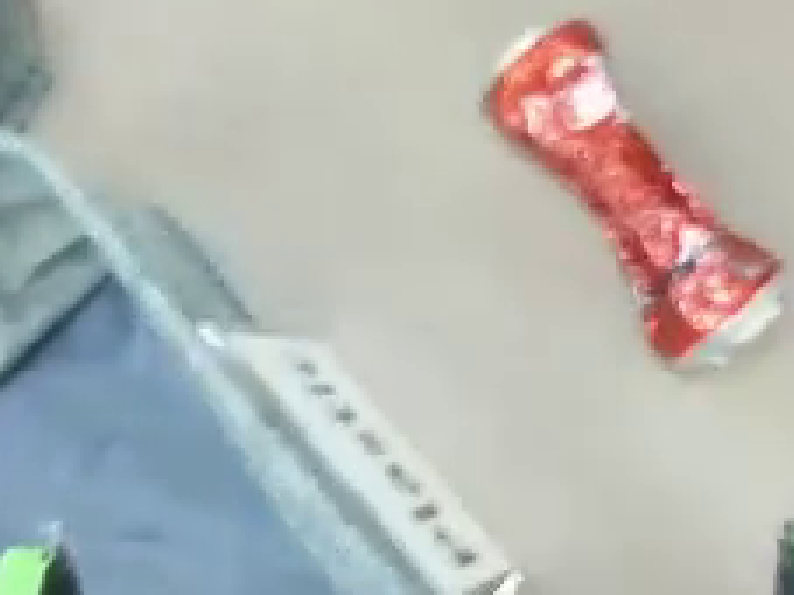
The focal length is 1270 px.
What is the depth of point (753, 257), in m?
0.404
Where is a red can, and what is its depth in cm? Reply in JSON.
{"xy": [627, 190], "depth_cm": 41.5}
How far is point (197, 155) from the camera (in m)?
0.496
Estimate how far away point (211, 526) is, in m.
0.440
